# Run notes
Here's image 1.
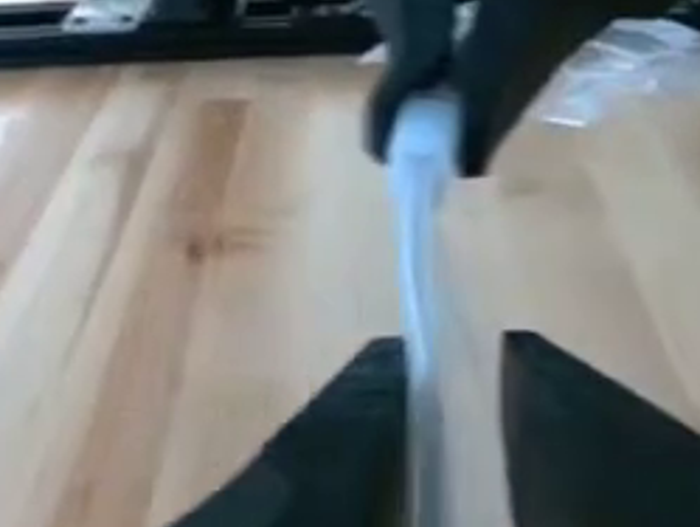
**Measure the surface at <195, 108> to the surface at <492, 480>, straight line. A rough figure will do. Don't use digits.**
Thirteen inches.

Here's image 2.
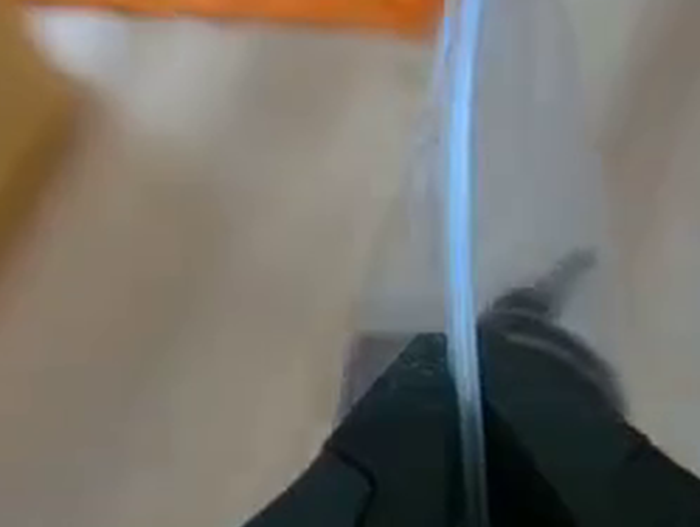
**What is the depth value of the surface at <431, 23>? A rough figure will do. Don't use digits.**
Fifteen inches.

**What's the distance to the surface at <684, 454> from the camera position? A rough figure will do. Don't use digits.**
Eleven inches.

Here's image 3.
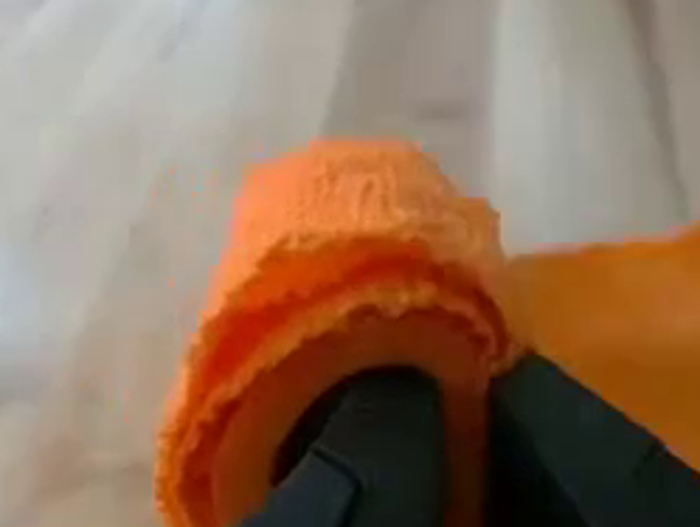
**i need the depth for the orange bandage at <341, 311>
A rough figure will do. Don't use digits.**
Four inches.

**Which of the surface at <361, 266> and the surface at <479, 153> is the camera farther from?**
The surface at <479, 153>.

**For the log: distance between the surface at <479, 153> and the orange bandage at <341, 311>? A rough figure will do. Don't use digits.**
Six inches.

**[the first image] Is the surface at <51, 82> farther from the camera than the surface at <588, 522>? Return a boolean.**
True

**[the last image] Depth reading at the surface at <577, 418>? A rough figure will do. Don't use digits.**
Three inches.

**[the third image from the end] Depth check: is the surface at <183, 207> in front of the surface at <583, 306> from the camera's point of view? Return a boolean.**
False

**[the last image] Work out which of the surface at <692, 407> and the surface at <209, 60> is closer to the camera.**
The surface at <692, 407>.

